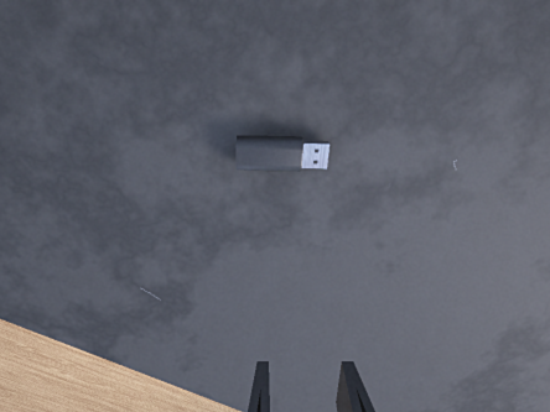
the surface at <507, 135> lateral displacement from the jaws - right: 4.1 inches
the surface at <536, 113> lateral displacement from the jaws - right: 4.5 inches
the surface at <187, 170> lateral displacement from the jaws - left: 1.8 inches
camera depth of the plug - 7.8 inches
